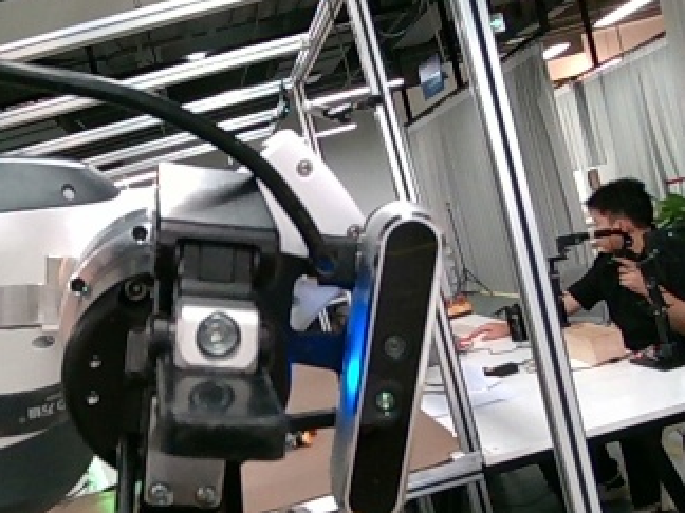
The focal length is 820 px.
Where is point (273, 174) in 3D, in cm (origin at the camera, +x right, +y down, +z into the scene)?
(-2.0, -2.3, 23.6)

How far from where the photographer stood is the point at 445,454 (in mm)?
1944

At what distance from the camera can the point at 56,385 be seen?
32.9cm

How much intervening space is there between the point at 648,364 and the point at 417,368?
2.363 m

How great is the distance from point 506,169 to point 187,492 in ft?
3.411

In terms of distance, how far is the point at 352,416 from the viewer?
24.5cm

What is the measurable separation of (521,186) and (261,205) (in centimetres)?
101.5

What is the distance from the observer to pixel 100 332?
0.790 feet

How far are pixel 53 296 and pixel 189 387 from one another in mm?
138

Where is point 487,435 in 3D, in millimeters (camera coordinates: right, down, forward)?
(358, 451, 2054)

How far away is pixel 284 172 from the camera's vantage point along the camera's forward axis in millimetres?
257

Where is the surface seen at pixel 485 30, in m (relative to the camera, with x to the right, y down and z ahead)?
(0.198, -0.317, 1.212)

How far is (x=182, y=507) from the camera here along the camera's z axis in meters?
0.232

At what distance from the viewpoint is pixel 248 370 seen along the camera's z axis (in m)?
0.207

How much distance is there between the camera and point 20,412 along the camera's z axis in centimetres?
32.9

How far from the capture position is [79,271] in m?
0.256

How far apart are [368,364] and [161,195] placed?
7.7cm
